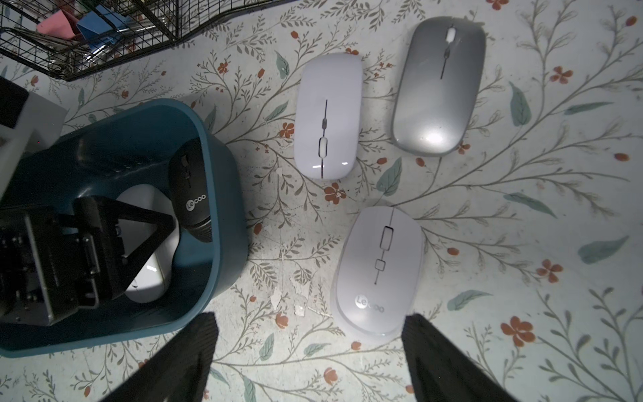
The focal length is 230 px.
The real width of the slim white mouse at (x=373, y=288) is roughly 2.2 inches.
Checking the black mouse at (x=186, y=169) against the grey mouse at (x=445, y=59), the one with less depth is the grey mouse.
